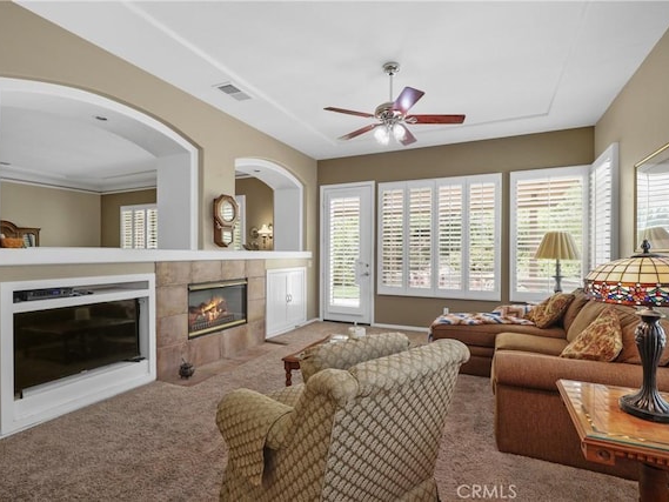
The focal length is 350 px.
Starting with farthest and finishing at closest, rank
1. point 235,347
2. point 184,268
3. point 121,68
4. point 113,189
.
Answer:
point 113,189, point 235,347, point 184,268, point 121,68

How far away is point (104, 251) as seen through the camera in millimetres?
2984

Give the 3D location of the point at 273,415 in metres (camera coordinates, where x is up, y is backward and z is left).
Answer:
(-0.63, -1.35, 0.23)

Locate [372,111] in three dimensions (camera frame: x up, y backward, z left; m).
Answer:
(1.67, -4.18, -0.45)

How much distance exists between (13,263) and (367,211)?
175 inches

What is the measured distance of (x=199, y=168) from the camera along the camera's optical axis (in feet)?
13.2

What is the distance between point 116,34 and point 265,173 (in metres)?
2.88

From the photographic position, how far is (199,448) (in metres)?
2.26

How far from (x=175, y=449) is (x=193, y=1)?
116 inches

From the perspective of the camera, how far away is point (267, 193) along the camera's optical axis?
701cm

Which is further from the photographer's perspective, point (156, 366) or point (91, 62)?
point (156, 366)

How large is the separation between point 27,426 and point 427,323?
4.66 m

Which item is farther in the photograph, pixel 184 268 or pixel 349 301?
pixel 349 301

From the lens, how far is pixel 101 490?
1.88 metres

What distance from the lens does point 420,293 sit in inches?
214

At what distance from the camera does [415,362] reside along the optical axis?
1.28 metres

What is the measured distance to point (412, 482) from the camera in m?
1.53

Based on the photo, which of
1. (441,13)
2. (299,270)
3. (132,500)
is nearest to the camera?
(132,500)

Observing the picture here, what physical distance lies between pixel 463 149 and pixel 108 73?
4442 mm

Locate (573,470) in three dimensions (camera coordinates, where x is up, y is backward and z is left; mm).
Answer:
(-1256, -1981, -1365)

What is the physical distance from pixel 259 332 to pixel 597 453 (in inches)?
161

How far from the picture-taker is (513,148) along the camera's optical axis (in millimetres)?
4939

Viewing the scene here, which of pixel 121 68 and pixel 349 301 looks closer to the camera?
pixel 121 68
